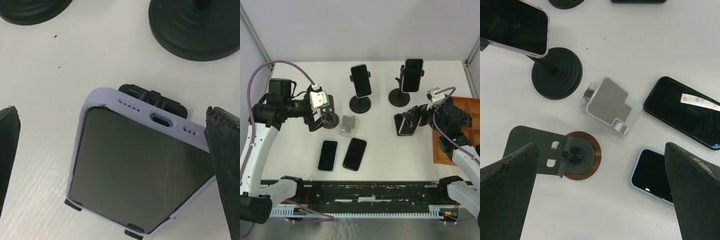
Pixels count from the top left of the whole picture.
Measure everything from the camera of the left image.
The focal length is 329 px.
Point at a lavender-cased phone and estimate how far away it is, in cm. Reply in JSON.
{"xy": [137, 171], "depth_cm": 19.5}
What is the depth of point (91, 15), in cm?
38.0
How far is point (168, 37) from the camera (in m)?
0.338
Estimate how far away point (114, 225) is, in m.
0.283
